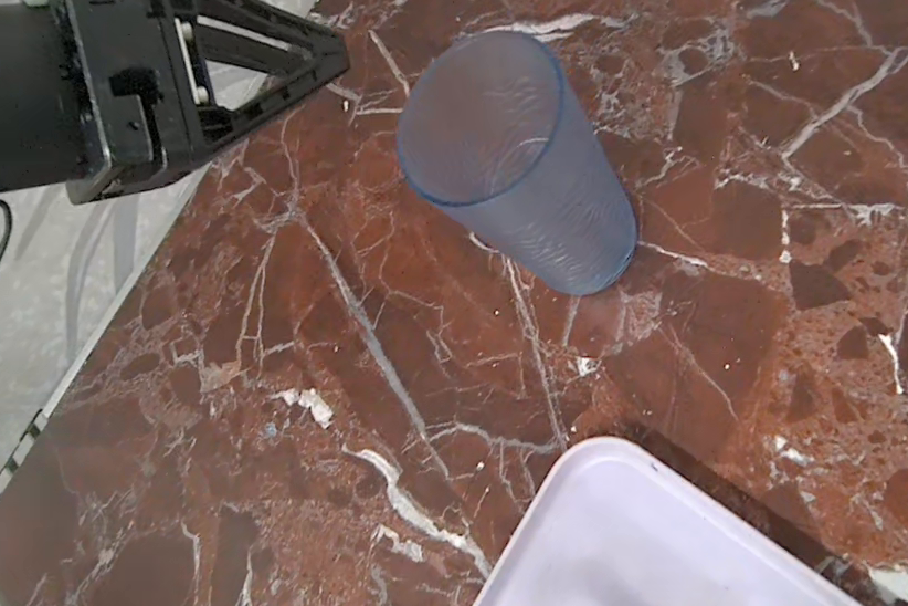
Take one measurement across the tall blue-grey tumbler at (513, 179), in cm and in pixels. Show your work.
True size ≈ 14.3 cm
Edge pixels: (445, 52), (575, 295)
Size in the image = sqrt((575 - 445)^2 + (295 - 52)^2) = 276 px
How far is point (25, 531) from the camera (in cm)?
55.0
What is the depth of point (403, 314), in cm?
48.1
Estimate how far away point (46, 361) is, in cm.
65.6
